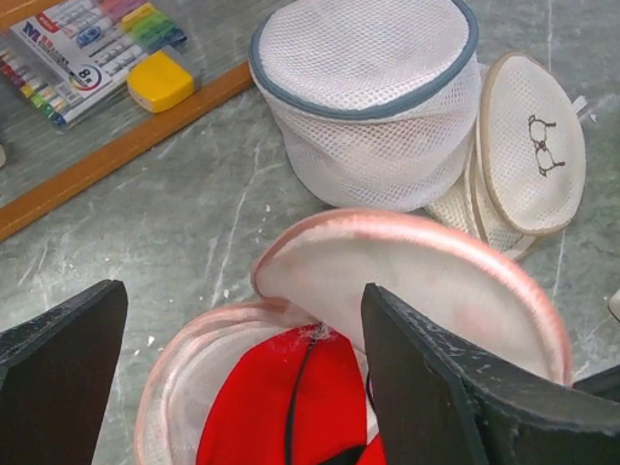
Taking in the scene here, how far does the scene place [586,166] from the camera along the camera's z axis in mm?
554

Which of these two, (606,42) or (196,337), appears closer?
(196,337)

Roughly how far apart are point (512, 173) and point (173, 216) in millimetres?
287

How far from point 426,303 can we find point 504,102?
0.24m

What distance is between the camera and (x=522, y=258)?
491 millimetres

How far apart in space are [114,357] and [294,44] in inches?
12.52

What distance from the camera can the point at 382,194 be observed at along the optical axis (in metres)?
0.42

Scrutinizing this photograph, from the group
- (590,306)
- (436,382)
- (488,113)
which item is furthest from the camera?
(590,306)

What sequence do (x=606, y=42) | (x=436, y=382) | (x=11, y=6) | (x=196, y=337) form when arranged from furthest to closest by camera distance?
1. (x=606, y=42)
2. (x=196, y=337)
3. (x=11, y=6)
4. (x=436, y=382)

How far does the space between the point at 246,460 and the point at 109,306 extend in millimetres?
236

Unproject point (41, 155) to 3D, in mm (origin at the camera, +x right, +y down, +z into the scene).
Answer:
(-216, -62, 402)

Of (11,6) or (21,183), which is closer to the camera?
(11,6)

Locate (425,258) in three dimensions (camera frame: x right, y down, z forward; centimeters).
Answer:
(5.8, 1.3, 27.4)

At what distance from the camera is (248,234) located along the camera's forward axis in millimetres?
431

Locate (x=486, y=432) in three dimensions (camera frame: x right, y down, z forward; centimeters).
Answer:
(2.3, 2.6, 7.0)

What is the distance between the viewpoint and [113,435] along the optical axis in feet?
1.15

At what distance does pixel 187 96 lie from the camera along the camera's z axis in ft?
1.41

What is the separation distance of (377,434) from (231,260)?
16.8 cm

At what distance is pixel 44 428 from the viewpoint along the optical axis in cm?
9.3

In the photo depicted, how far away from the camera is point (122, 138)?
0.41 meters

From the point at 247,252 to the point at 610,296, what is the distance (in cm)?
33.7

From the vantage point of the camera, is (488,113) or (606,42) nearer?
(488,113)

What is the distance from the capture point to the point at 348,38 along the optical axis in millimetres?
401
